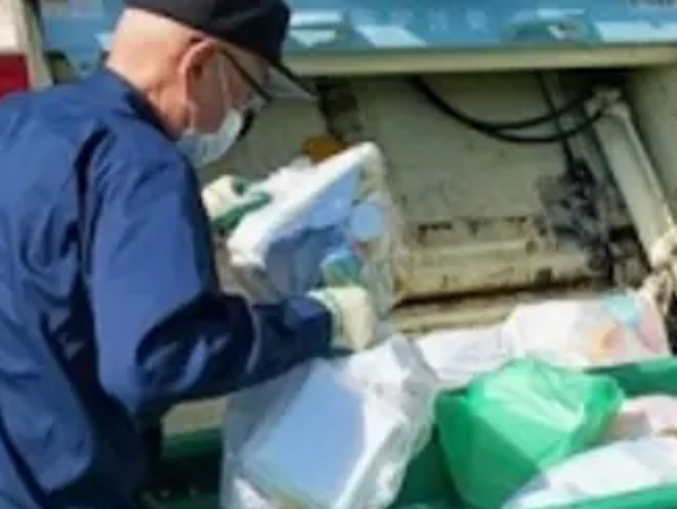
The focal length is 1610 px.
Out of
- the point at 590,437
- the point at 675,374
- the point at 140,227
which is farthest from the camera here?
the point at 675,374

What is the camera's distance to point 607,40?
163 inches

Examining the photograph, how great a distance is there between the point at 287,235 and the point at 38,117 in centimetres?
50

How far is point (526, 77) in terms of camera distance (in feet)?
14.9

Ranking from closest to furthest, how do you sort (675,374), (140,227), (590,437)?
1. (140,227)
2. (590,437)
3. (675,374)

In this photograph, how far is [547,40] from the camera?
13.4 ft

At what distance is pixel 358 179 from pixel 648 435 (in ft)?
2.20

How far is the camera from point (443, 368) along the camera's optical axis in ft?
12.7

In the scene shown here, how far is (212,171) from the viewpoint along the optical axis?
4.10 metres

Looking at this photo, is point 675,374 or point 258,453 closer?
point 258,453

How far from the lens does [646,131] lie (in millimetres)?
4543

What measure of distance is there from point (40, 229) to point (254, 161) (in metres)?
2.01

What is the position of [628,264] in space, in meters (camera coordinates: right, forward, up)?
(0.82, 4.50, -0.03)

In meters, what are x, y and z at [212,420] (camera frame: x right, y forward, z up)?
(-0.29, 3.76, -0.38)

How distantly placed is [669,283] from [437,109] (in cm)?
80

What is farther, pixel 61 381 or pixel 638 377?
pixel 638 377

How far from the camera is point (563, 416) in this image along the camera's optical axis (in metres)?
2.72

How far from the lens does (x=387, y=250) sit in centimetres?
279

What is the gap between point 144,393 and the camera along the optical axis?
2145 mm

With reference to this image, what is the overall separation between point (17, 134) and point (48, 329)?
0.97 feet

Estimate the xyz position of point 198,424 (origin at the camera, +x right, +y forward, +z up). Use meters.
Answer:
(-0.32, 3.72, -0.39)

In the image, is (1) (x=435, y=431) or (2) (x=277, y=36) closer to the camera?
(2) (x=277, y=36)

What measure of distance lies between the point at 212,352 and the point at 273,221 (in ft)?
1.69
